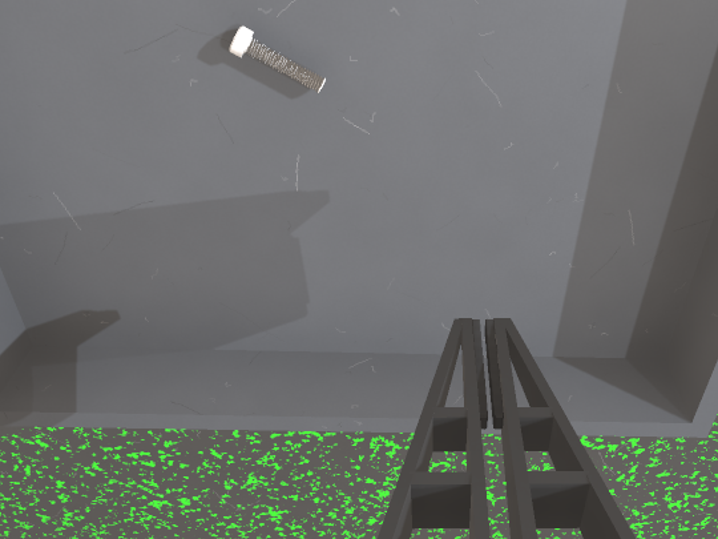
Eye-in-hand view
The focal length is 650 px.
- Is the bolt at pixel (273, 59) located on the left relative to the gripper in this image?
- yes
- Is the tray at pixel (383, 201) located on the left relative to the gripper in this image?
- yes
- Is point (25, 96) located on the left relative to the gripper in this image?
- yes
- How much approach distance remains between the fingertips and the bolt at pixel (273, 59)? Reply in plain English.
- Around 70 millimetres forward.
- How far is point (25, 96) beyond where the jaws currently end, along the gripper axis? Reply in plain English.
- About 75 millimetres along the axis.
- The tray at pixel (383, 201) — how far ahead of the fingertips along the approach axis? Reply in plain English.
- Close to 75 millimetres.
